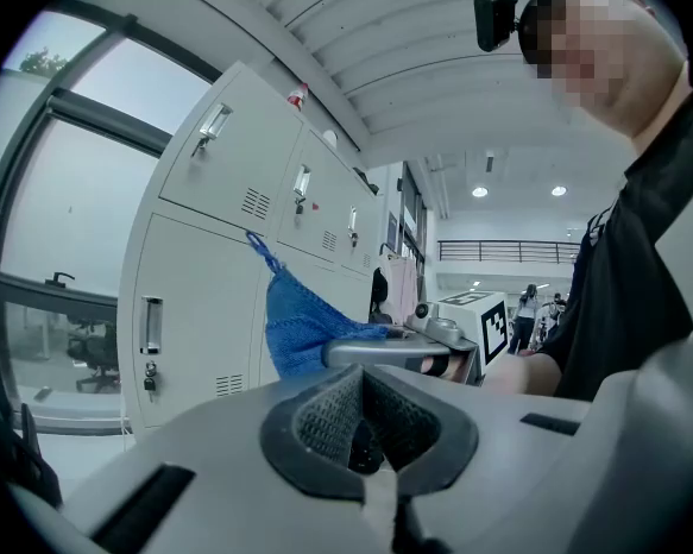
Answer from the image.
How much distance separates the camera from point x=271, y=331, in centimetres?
11.4cm
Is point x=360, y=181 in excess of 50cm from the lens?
yes
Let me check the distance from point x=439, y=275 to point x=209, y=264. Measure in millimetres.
5837mm
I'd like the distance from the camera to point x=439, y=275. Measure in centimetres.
521.3cm
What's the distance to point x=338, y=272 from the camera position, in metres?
0.694m
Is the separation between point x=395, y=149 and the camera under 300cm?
yes
